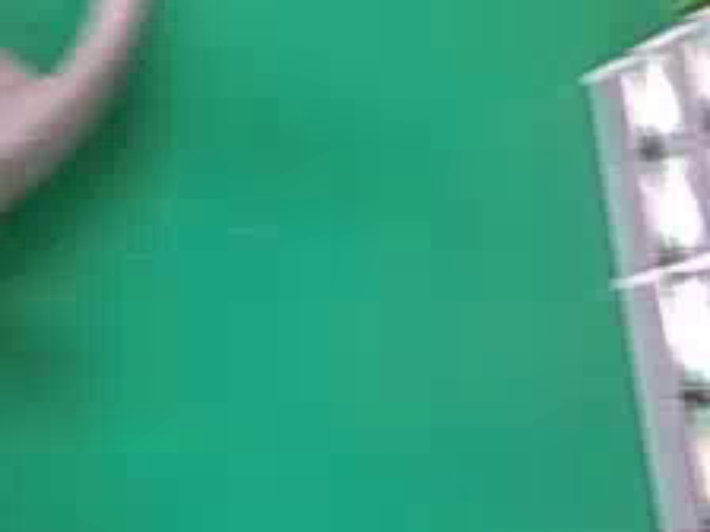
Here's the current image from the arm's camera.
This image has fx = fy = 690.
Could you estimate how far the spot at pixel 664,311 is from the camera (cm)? 44.0 cm, roughly.
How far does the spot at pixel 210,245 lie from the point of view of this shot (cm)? It's 29.3 cm away.
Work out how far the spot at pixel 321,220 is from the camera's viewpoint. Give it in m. Estimated at 0.336 m.
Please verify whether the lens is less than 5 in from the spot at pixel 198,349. No
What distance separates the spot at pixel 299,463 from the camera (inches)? Maybe 11.3 in.
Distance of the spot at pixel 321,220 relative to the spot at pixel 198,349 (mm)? Estimated: 95 mm.
